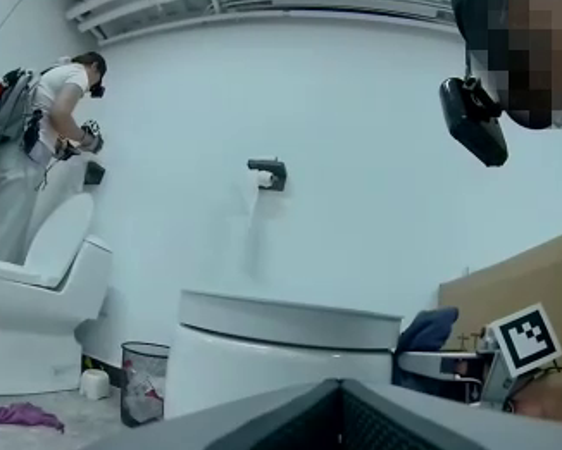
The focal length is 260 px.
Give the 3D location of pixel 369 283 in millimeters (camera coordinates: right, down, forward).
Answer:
(349, 233, 971)

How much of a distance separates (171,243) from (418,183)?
45.94 inches

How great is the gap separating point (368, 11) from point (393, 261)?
1.852 m

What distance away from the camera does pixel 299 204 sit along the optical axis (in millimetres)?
1148

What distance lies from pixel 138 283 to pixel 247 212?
604 millimetres

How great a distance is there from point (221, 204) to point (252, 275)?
1.205 ft

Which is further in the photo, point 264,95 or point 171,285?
point 264,95

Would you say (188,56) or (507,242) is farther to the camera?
(188,56)

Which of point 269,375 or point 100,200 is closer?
point 269,375

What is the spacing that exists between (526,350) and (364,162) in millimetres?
1080

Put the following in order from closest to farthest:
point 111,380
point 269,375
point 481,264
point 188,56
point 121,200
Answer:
point 269,375 → point 481,264 → point 111,380 → point 121,200 → point 188,56

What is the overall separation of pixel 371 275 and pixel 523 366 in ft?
2.646

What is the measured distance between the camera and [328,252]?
104.7cm

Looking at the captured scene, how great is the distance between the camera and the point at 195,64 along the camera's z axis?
166.3cm

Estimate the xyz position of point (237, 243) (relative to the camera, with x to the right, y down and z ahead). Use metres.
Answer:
(-0.190, 0.080, 1.132)

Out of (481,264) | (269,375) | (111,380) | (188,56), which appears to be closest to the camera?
(269,375)

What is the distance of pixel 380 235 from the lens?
1032 mm

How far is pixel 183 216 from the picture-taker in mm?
1232

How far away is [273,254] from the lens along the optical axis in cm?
108.7

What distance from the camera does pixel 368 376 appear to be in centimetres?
22.4

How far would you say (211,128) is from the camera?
140.3 centimetres

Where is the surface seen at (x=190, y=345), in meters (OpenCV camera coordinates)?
(-0.095, 0.120, 0.248)

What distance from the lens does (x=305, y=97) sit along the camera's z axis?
1.377m
